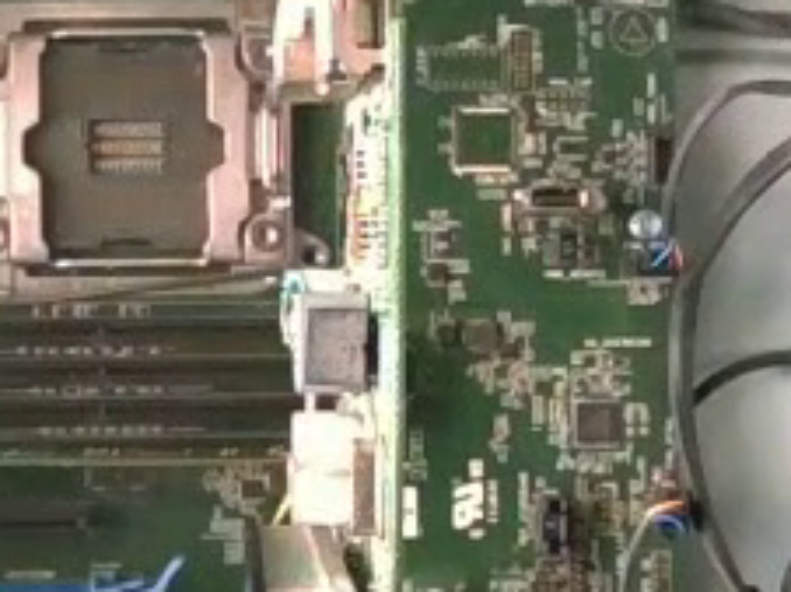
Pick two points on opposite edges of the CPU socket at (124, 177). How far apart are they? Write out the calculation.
Real size: about 7.1 cm
Endpoints: (121, 0), (126, 276)
Size in the image = sqrt((126 - 121)^2 + (276 - 0)^2) = 276 px
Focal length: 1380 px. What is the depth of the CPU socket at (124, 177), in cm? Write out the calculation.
Distance from the camera = focal length * real size / size in the image = 1380 * 7.1 / 276 = 35.5 cm
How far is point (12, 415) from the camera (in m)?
0.35
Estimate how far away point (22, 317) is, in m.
0.35
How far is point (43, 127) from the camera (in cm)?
35.1
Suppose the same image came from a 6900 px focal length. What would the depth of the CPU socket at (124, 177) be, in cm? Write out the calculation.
Distance from the camera = focal length * real size / size in the image = 6900 * 7.1 / 276 = 177.5 cm
